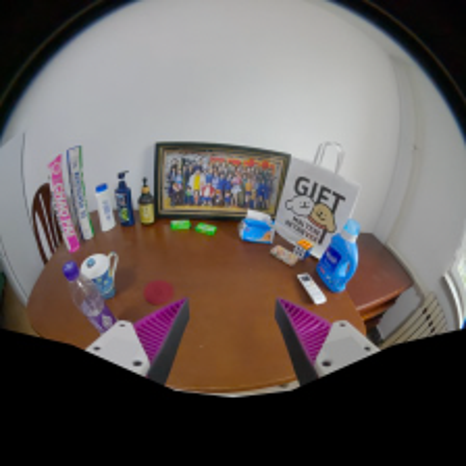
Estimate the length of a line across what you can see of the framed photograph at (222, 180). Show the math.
Physical size ≈ 32.0 cm
Edges: (221, 217), (223, 146)
Size in the image = √((223 − 221)² + (217 − 146)²) = 71 px
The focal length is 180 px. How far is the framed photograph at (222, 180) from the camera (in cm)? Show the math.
Depth = focal length × physical size ÷ size in the image = 180 × 32.0 ÷ 71 = 81.1 cm
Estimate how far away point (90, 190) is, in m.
0.718
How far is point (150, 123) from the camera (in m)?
0.632
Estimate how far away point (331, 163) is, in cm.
84.9
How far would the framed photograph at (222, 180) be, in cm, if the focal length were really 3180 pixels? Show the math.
Depth = focal length × physical size ÷ size in the image = 3180 × 32.0 ÷ 71 = 1433.2 cm
